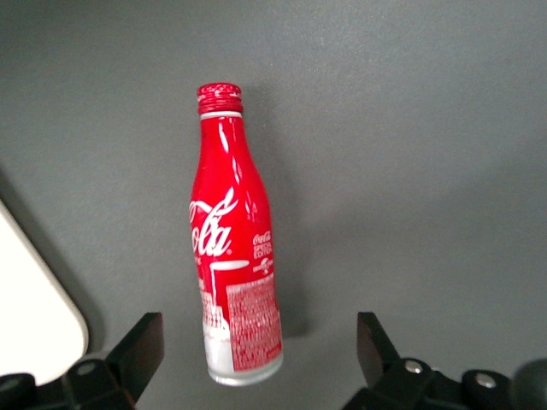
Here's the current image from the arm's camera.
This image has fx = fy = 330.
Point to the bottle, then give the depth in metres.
(232, 247), 0.193 meters

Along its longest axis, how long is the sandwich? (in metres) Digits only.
not visible

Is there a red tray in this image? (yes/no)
no

